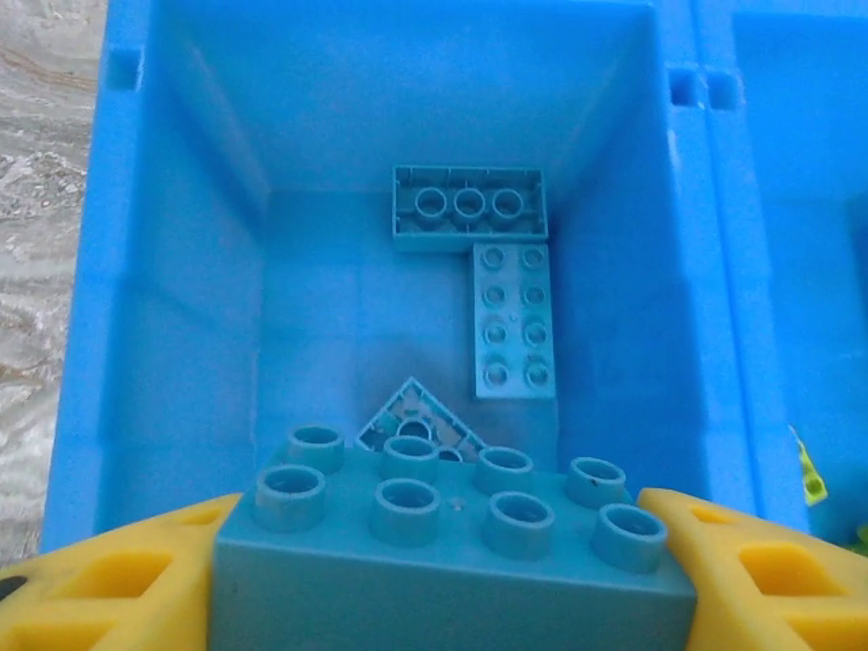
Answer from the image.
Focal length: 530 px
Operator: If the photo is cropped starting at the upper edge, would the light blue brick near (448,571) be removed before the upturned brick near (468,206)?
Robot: no
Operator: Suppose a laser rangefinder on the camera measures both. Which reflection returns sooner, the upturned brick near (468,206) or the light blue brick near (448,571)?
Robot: the light blue brick
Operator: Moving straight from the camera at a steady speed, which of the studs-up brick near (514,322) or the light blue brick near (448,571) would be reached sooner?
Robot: the light blue brick
